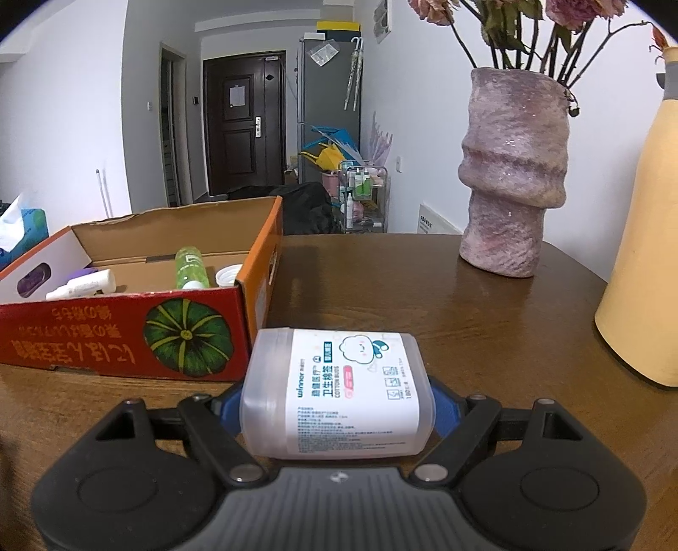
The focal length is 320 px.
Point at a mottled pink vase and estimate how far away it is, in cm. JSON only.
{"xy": [514, 167], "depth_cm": 26.6}
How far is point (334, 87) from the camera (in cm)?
225.4
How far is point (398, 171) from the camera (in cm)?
157.7
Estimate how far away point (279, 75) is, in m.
3.402
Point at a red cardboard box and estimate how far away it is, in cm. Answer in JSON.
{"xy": [147, 329], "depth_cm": 16.4}
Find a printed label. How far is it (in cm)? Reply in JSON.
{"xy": [351, 393], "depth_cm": 11.7}
